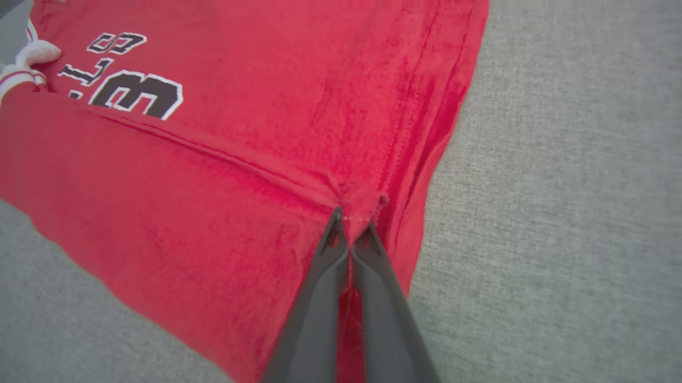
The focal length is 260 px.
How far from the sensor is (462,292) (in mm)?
92

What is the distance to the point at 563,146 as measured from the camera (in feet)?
0.336

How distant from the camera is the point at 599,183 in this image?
95mm

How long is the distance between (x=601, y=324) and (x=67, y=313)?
227 millimetres

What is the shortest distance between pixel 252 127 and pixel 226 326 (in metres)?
0.091

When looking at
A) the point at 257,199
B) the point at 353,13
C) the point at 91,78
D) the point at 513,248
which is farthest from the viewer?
the point at 91,78

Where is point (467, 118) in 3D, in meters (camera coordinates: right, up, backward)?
(0.056, 0.031, -0.115)

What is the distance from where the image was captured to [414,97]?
0.121 metres

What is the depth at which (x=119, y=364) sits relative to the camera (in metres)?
0.110

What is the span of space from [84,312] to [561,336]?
0.201 meters

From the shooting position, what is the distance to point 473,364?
84 mm

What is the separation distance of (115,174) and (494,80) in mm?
202

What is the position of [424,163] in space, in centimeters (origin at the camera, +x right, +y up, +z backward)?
(3.5, 1.1, -10.7)

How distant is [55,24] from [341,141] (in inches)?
14.20

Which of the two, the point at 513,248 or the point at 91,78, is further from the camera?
the point at 91,78

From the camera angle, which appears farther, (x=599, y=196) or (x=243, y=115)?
(x=243, y=115)

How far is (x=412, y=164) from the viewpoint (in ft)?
0.357

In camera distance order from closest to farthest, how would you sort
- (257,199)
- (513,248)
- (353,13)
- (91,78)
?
1. (513,248)
2. (257,199)
3. (353,13)
4. (91,78)

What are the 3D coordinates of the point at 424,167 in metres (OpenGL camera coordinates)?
(0.035, 0.009, -0.107)

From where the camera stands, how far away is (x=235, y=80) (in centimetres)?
14.8

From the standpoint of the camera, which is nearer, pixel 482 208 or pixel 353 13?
pixel 482 208

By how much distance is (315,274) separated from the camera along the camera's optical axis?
72 mm

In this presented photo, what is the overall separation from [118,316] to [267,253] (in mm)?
80
